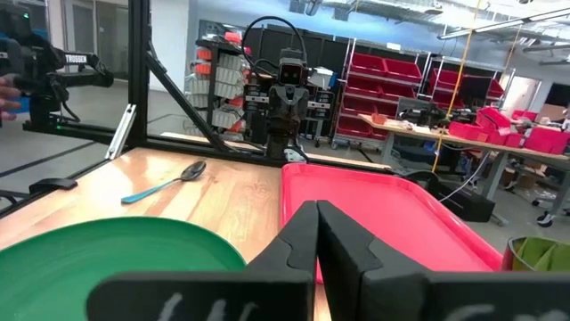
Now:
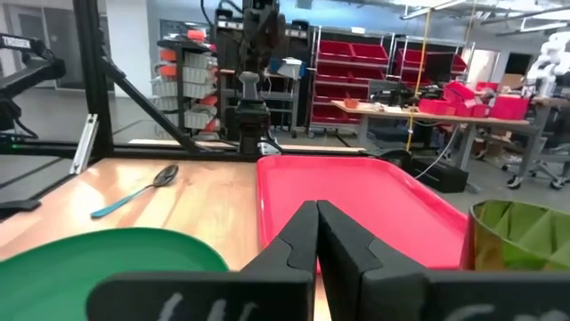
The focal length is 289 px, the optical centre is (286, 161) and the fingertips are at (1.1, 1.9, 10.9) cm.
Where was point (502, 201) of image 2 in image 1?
[543, 240]
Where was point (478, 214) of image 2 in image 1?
[517, 249]
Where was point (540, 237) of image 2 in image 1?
out of view
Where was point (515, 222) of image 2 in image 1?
[556, 263]
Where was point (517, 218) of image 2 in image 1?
[559, 259]
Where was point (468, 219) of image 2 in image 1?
[505, 253]
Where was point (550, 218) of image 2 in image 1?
out of view
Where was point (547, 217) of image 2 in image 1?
out of view
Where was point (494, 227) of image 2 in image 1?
[534, 265]
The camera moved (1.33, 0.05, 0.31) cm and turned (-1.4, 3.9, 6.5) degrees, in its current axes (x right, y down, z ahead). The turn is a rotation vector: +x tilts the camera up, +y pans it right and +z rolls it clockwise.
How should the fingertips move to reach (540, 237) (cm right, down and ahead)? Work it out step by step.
In image 1: out of view, so can't triangulate
Depth by eye ≈ 21.3 cm
Right of the camera ≈ 18.9 cm
Down from the camera ≈ 5.7 cm
From the fingertips = (right, down, depth) - fingertips = (18.9, 5.7, 21.3) - (1.1, 1.9, 10.9) = (17.8, 3.8, 10.4) cm
Would the fingertips close on that exact spot? no
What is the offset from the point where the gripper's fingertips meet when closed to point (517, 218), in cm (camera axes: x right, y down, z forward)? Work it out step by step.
In image 1: (559, 259)
Lens distortion: small
Without the rotation = (559, 259) rotated by (1.4, -3.9, -6.5) degrees = (531, 217)
Parallax in x = 531 - 517 = 14 px
Pixels from centre = 531 - 286 = 245 px
Depth = (focal length · move right - pixels from centre · move ahead) / parallax = (289 · 1.33 - 245 · 0.31) / 14 = (384.37 - 75.95) / 14 = 308.42 / 14 = 22.0 cm
Right of the camera ≈ 17.9 cm
Down from the camera ≈ 4.4 cm
From the fingertips = (right, down, depth) - fingertips = (17.9, 4.4, 22.0) - (1.1, 1.9, 10.9) = (16.8, 2.5, 11.1) cm
Would the fingertips close on that exact spot? no
